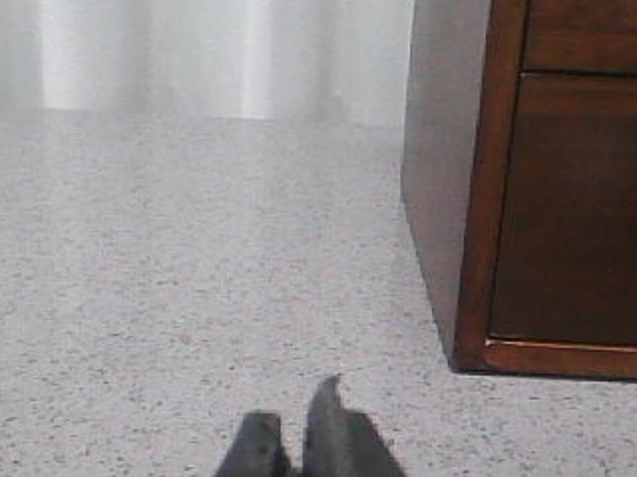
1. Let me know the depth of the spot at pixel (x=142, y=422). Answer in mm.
330 mm
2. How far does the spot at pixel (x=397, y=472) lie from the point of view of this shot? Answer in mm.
103 mm
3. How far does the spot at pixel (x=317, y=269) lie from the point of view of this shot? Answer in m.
0.474 m
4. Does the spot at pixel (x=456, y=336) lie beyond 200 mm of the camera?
Yes
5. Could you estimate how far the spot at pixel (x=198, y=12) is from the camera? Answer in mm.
770 mm
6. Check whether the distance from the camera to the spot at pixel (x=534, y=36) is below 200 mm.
No
